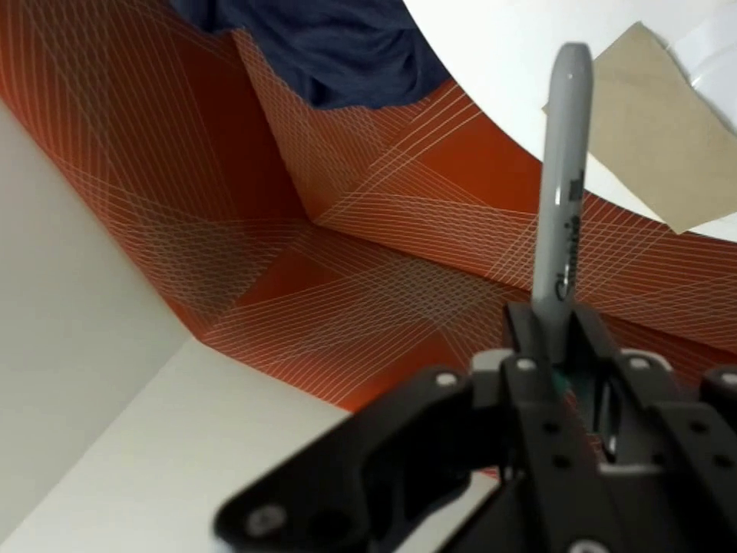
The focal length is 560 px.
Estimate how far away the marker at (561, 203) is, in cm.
14.3
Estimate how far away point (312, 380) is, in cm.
115.4
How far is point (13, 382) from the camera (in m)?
1.068
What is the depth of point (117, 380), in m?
1.268
